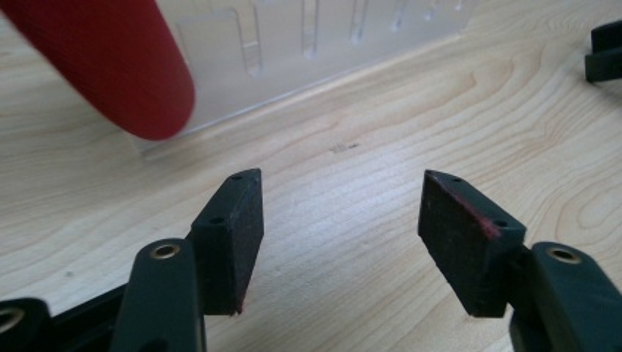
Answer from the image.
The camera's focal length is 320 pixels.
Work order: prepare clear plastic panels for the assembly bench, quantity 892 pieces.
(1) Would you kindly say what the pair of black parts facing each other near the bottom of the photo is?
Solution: They are the two fingers of a gripper.
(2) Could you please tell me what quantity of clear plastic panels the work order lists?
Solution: The work order lists 892 pieces.
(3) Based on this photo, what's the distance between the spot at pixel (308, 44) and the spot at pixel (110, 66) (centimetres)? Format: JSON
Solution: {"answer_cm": 11.5}
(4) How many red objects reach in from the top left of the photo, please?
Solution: Just one.
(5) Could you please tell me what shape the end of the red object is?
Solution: The end of the red object is rounded.
